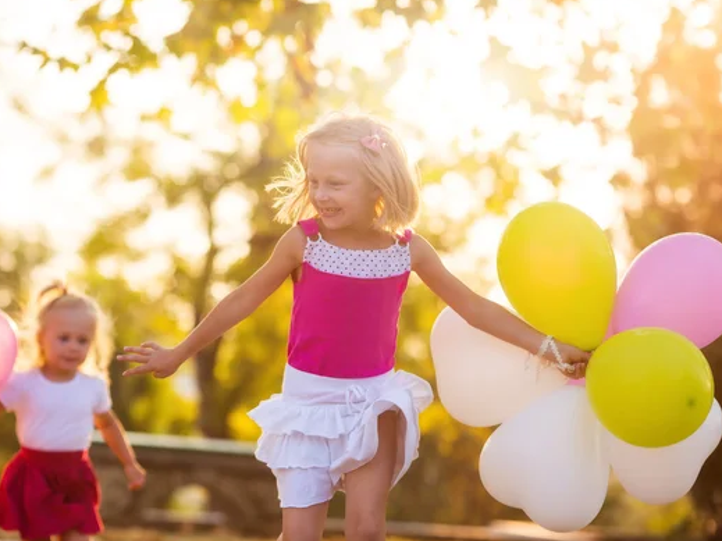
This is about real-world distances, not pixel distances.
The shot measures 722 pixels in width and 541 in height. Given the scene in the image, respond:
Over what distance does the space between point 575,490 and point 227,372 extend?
64.1 feet

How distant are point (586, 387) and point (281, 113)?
15.7 ft

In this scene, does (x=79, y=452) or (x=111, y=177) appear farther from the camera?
(x=111, y=177)

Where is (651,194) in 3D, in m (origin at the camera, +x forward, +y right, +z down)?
(9.84, 2.41, -0.63)

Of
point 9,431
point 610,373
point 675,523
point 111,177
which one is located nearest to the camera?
point 610,373

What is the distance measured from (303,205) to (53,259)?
31400 millimetres

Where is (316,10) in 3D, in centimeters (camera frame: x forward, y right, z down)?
(679, -25, -148)

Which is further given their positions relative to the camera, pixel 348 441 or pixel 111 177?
pixel 111 177

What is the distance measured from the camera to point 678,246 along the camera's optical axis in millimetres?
4026

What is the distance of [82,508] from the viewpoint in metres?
4.90

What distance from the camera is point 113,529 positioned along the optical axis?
10273 millimetres

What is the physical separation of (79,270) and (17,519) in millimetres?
24076

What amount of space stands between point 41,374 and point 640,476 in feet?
8.26

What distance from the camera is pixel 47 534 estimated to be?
4819 millimetres

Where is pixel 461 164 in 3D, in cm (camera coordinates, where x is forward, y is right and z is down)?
(843, 71, -75)

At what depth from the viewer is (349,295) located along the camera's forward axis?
400cm

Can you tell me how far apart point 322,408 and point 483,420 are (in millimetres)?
611

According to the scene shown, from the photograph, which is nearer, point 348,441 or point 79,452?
point 348,441

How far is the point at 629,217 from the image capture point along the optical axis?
30.6 feet

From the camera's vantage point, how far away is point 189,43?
7042 millimetres

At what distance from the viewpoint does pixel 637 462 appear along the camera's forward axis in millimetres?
3890

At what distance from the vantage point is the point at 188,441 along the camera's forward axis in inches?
456

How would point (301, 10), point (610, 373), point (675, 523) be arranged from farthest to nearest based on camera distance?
point (675, 523) → point (301, 10) → point (610, 373)
